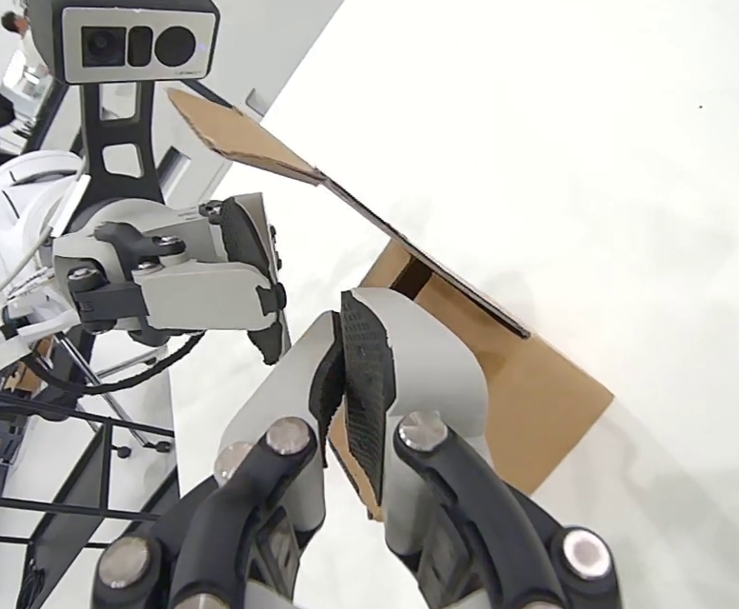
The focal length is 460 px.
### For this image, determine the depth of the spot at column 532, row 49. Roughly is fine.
30cm

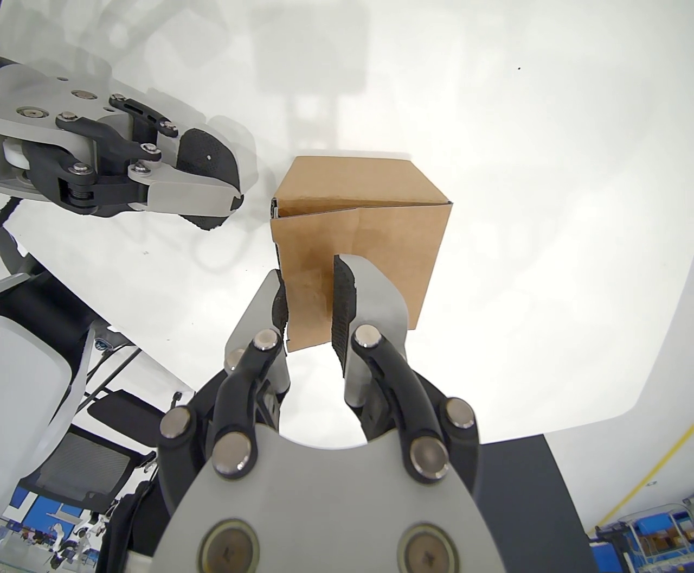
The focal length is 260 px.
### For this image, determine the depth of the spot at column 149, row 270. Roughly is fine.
25cm

